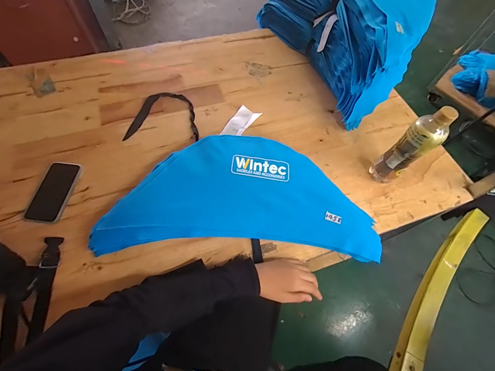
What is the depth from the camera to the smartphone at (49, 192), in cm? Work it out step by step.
Edges: (68, 163), (38, 222)
Actual size across the line of sight: about 14.8 cm
Size in the image = sqrt((68 - 38)^2 + (222 - 163)^2) = 66 px
Focal length: about 240 px
Depth = focal length * actual size / size in the image = 240 * 14.8 / 66 = 53.8 cm
